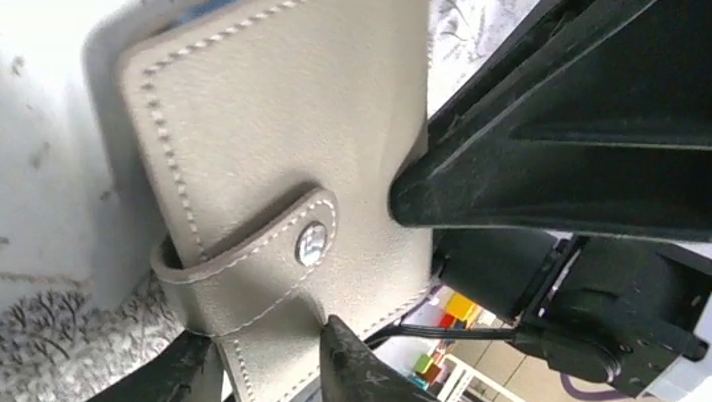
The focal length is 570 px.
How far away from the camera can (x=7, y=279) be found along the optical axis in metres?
0.086

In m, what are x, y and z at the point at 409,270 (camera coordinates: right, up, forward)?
(0.016, -0.021, 0.176)

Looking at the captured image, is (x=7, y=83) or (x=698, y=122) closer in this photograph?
(x=7, y=83)

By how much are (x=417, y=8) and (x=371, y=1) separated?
0.015 m

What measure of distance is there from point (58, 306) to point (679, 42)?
0.144m

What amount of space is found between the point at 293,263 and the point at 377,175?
0.032 metres

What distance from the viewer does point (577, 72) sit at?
0.462 ft

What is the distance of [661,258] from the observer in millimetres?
340

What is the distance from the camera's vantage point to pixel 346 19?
0.366 ft

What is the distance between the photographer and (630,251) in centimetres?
34.4

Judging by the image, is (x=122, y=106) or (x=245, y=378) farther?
(x=245, y=378)

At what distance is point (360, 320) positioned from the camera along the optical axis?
0.541 feet

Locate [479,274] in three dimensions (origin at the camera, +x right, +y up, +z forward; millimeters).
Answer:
(75, -46, 364)

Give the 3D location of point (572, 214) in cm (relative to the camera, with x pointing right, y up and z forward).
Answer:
(5.4, -0.4, 15.4)

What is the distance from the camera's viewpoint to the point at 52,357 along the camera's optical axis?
0.105 metres

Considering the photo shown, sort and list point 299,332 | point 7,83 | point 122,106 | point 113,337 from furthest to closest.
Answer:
point 299,332 > point 113,337 > point 122,106 > point 7,83

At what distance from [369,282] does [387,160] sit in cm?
3.7

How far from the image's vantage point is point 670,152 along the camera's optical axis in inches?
5.99

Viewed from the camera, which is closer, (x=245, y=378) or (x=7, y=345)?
(x=7, y=345)

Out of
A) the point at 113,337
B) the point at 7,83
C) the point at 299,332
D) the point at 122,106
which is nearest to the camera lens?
the point at 7,83

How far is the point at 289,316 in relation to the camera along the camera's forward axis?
0.136 meters

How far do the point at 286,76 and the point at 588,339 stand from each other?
11.03 inches

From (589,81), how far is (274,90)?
3.04 inches
